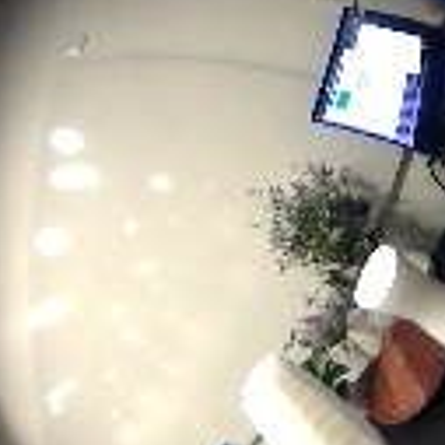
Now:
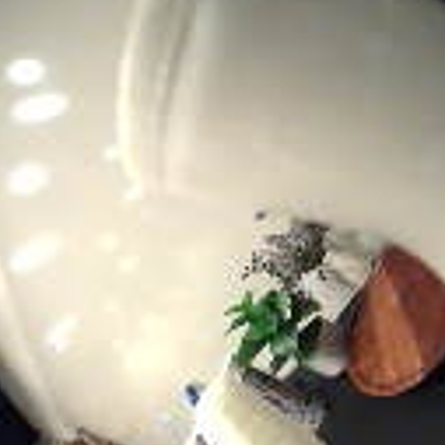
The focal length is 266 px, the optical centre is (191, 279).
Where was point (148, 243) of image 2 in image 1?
[194, 318]
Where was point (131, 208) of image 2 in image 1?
[183, 287]
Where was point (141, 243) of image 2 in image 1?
[188, 317]
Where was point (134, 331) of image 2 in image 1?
[164, 396]
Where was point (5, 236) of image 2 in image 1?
[43, 295]
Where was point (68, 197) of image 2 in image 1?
[123, 271]
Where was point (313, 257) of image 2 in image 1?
[339, 333]
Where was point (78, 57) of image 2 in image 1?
[153, 156]
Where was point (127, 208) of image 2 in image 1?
[180, 287]
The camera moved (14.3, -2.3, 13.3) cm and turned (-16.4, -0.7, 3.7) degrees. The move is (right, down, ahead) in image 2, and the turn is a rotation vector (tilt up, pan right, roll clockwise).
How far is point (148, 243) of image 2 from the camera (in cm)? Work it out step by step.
Same point in image 1: (194, 318)
Lens distortion: small
Corrected for the turn = (194, 318) rotated by (16.4, 0.7, -3.7) degrees = (197, 241)
Parallax in x = 197 - 148 = 49 px
Pixels from centre = 197 - 191 = 6 px
Depth = (focal length * move right - pixels from centre * move ahead) / parallax = (266 * 14.3 - 6 * 13.3) / 49 = (3803.8 - 79.8) / 49 = 3724 / 49 = 76.0 cm
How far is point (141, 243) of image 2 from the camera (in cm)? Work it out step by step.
Same point in image 1: (188, 317)
Lens distortion: small
Corrected for the turn = (188, 317) rotated by (16.4, 0.7, -3.7) degrees = (191, 240)
Parallax in x = 191 - 141 = 50 px
Pixels from centre = 191 - 191 = 0 px
Depth = (focal length * move right - pixels from centre * move ahead) / parallax = (266 * 14.3 - 0 * 13.3) / 50 = (3803.8 - 0) / 50 = 3803.8 / 50 = 76.1 cm
